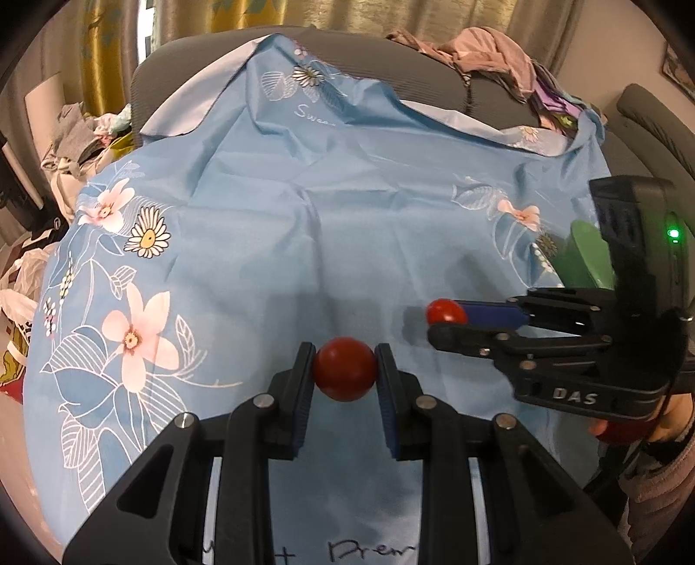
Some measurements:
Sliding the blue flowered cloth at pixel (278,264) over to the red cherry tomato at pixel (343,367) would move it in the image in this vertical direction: down.
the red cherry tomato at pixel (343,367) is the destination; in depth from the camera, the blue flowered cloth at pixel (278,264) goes closer
